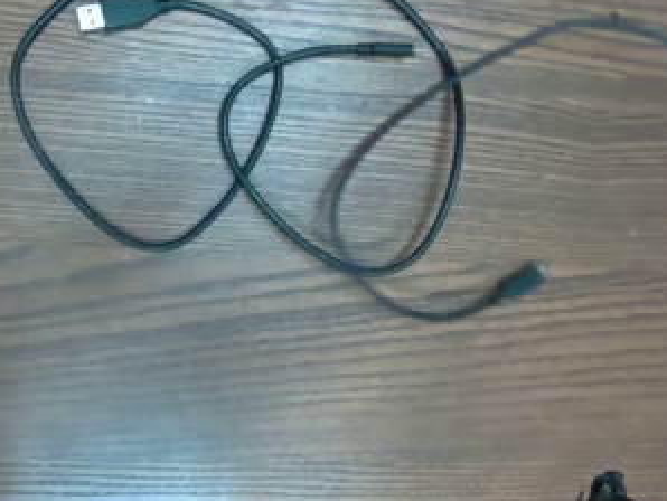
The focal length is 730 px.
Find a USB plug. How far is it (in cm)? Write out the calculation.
Pixel: (121, 12)
Endpoints: (77, 19), (169, 3)
Size in pixels = √((169 − 77)² + (19 − 3)²) = 93 px
Physical size ≈ 4.8 cm
Depth = focal length × physical size / size in pixels = 730 × 4.8 / 93 = 37.7 cm
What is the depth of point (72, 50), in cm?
37.8
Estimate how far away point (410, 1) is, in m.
0.391
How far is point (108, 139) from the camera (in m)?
0.385
